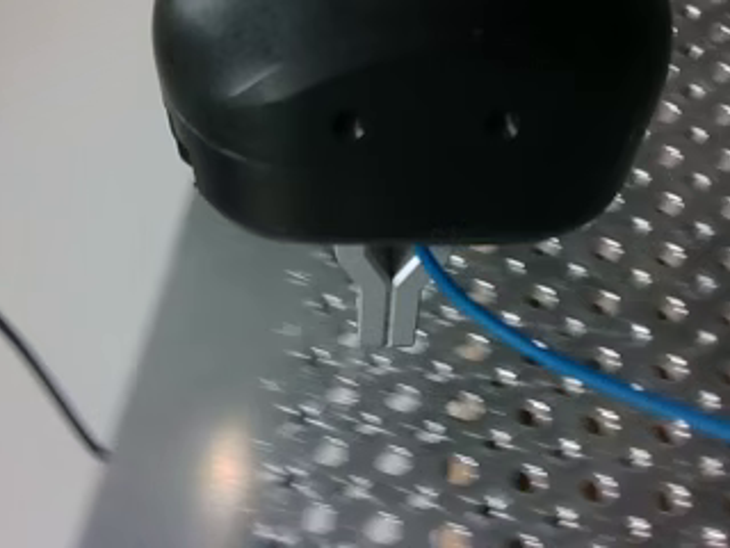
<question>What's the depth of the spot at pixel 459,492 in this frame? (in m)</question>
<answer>approx. 0.209 m</answer>
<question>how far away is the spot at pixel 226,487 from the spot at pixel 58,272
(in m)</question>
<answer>approx. 0.106 m</answer>
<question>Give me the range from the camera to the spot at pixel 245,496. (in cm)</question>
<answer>approx. 21.3 cm</answer>
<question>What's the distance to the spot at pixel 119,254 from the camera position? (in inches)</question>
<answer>approx. 10.1 in</answer>
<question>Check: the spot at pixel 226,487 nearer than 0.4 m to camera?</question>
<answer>yes</answer>
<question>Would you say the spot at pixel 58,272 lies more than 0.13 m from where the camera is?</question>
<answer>yes</answer>
